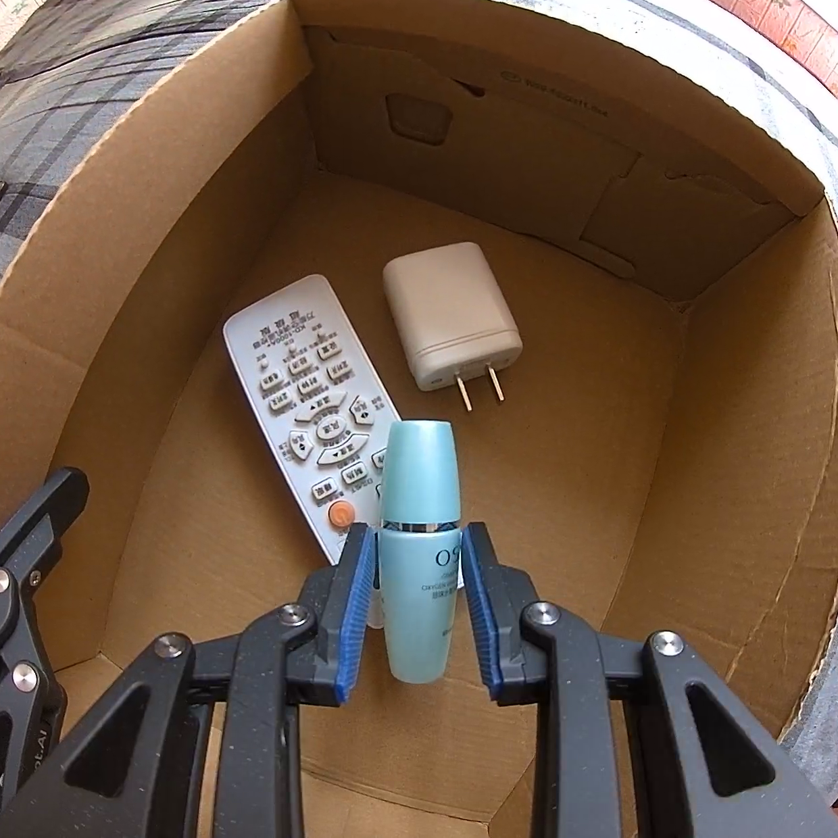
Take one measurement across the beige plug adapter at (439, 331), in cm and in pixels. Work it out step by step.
Real size ≈ 4.2 cm
Endpoints: (401, 344), (509, 309)
Size in the image = √((509 − 401)² + (344 − 309)²) = 114 px
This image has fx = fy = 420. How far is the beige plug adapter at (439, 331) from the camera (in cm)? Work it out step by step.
Depth = focal length × real size ÷ size in the image = 420 × 4.2 ÷ 114 = 15.5 cm
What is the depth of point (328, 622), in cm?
7.8
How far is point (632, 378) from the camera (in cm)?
17.3
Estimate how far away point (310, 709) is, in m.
0.145
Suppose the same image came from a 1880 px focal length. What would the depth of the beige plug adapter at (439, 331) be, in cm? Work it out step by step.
Depth = focal length × real size ÷ size in the image = 1880 × 4.2 ÷ 114 = 69.3 cm
